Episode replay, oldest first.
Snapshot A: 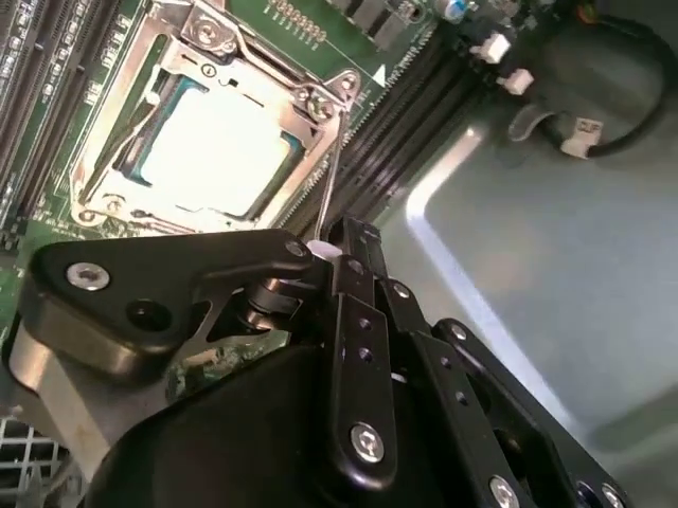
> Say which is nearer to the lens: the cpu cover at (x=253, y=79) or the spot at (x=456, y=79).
the cpu cover at (x=253, y=79)
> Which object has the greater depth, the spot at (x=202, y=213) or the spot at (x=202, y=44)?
the spot at (x=202, y=213)
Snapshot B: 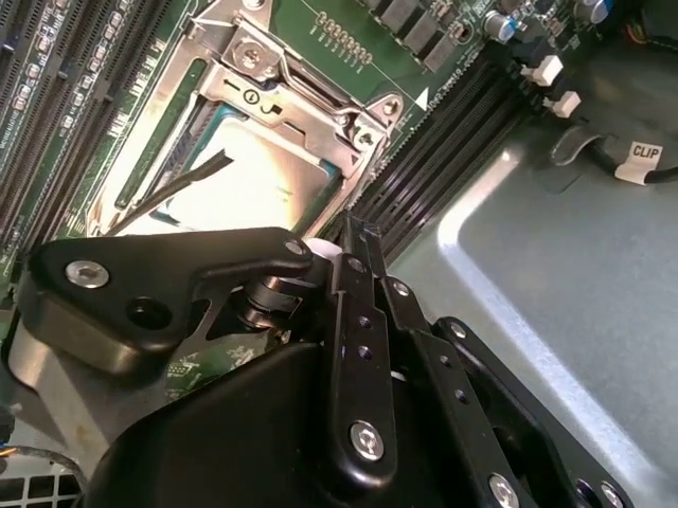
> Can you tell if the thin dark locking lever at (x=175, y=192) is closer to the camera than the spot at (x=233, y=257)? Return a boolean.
false
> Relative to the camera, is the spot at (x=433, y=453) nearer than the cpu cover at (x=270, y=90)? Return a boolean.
true
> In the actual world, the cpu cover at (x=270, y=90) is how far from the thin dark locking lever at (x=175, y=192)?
42 millimeters
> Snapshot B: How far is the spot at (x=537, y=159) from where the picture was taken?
172 millimeters
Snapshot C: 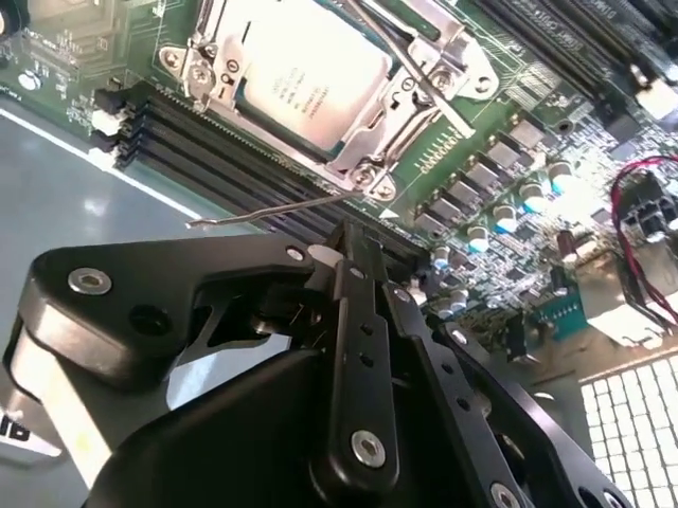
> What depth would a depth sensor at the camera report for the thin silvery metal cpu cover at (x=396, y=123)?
144 millimeters
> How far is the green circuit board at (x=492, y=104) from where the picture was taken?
139 millimeters
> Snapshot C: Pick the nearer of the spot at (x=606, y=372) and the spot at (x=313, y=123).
the spot at (x=313, y=123)
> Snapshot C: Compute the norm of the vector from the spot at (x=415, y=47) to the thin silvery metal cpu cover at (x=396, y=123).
26 millimeters
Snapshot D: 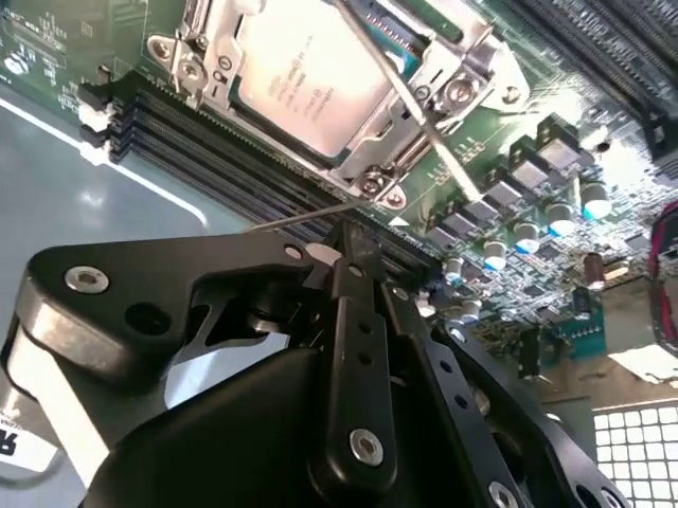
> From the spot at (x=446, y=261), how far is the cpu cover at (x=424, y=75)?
87 millimeters
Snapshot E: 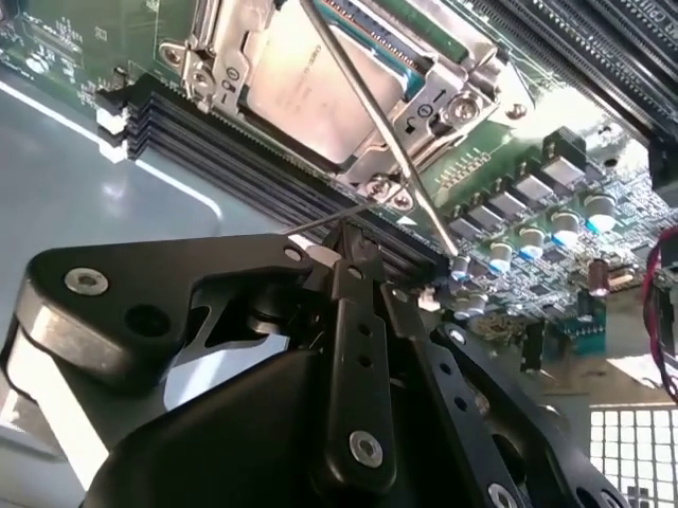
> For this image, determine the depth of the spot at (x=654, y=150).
105 millimeters
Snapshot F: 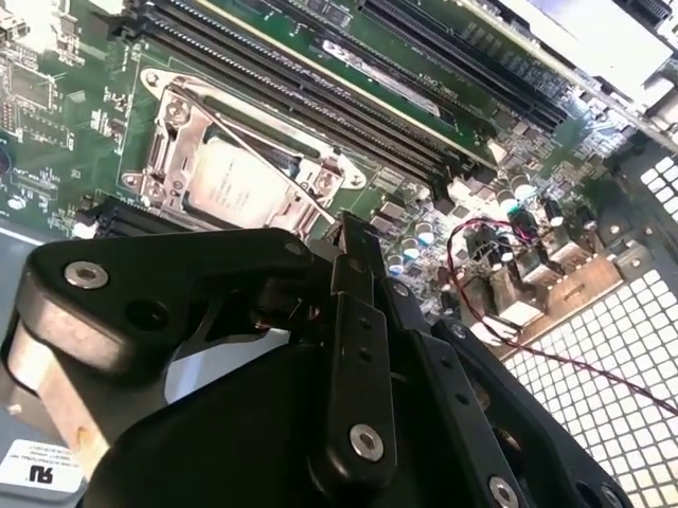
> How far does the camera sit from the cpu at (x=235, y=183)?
191 millimeters
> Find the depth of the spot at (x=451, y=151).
179 millimeters
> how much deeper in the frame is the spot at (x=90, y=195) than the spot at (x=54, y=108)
32 millimeters
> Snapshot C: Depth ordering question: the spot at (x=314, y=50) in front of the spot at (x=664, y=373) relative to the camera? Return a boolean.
true
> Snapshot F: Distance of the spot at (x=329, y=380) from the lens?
71 millimeters
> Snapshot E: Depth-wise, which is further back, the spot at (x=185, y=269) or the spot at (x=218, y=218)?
the spot at (x=218, y=218)
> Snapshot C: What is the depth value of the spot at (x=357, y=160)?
158 millimeters
